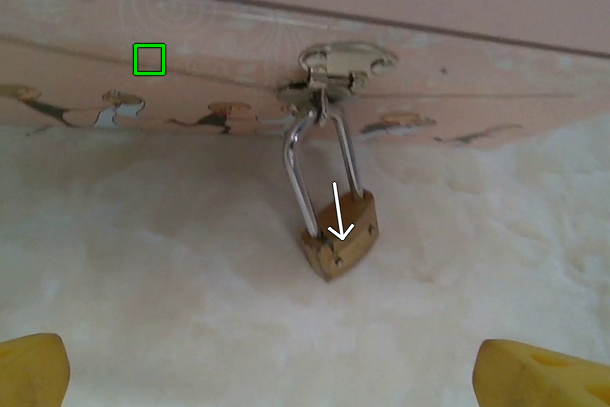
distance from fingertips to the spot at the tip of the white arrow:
6.0 cm
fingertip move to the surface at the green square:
2.8 cm left / 6.1 cm up / 2.9 cm forward
